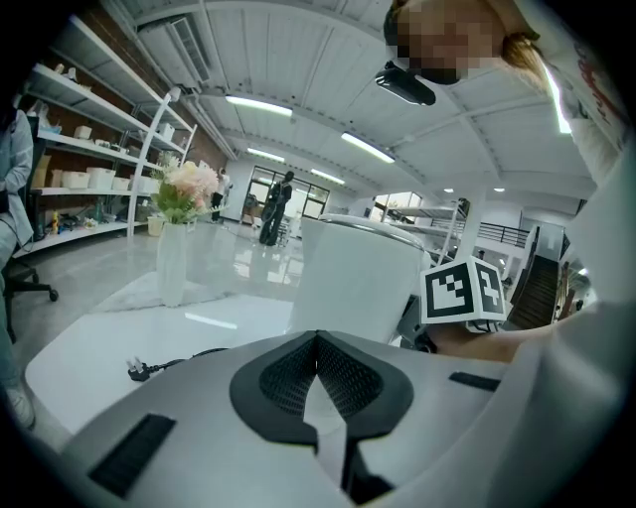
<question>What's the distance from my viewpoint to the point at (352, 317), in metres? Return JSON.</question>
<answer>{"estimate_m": 0.14}</answer>
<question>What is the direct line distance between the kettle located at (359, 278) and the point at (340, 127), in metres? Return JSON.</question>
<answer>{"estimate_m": 3.56}</answer>
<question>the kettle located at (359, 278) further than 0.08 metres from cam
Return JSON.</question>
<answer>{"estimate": true}</answer>
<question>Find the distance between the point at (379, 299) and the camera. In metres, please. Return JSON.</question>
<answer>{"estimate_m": 0.14}</answer>
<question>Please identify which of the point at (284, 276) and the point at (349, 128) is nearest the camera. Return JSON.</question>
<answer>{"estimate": "point at (284, 276)"}</answer>
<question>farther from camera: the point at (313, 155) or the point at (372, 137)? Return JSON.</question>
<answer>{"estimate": "point at (313, 155)"}</answer>
